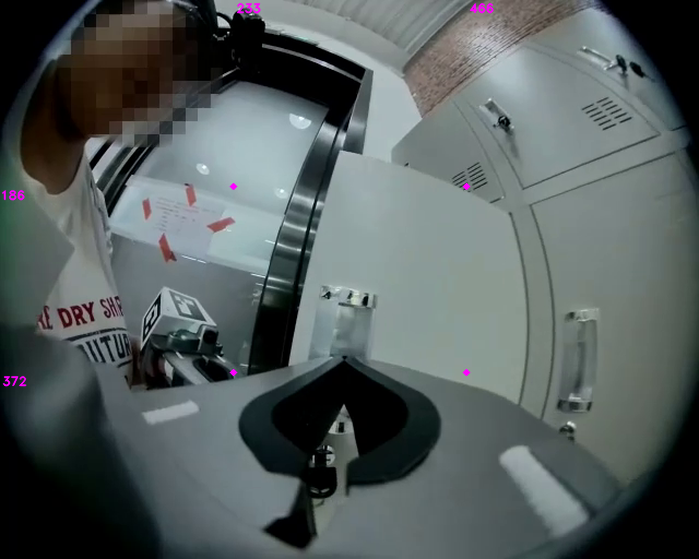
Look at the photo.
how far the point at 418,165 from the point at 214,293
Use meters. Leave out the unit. 0.716
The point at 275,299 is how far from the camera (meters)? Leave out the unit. 0.500
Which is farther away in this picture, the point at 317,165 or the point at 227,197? point at 317,165
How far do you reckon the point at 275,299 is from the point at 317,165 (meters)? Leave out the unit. 0.616
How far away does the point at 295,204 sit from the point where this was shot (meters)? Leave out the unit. 0.591
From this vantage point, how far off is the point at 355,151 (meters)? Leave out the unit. 0.490
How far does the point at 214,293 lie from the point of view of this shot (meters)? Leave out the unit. 0.425
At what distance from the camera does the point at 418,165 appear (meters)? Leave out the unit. 0.398
